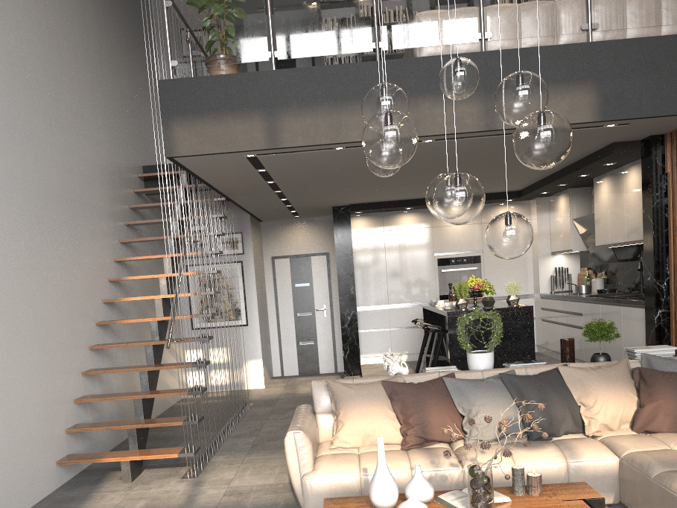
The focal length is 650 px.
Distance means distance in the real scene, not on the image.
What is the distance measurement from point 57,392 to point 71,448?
55 cm

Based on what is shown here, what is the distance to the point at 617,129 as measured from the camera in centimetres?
575

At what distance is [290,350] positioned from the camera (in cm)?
1105

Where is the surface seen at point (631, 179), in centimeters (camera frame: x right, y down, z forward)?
(303, -76, 700)

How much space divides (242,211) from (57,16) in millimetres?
3988

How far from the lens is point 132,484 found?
520 cm

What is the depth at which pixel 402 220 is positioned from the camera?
1007cm

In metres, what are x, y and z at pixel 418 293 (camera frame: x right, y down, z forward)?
(1.22, 0.61, 10.02)

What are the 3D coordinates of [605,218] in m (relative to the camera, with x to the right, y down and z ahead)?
(3.07, -0.39, 7.67)

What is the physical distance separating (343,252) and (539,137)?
705 cm

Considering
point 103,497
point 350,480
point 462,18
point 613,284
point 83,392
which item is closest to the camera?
point 350,480

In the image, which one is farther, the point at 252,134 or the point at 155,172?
the point at 155,172

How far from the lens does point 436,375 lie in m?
4.85

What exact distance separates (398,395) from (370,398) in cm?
20

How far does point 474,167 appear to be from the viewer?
714 centimetres

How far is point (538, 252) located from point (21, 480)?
754 centimetres

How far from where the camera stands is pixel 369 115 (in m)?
3.08

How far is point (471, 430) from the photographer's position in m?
4.38

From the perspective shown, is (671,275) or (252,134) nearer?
(252,134)

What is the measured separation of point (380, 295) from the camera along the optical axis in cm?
1003

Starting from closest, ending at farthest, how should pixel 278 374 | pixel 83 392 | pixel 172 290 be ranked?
1. pixel 83 392
2. pixel 172 290
3. pixel 278 374

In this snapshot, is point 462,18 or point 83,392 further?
point 83,392

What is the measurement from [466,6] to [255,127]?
1902 millimetres
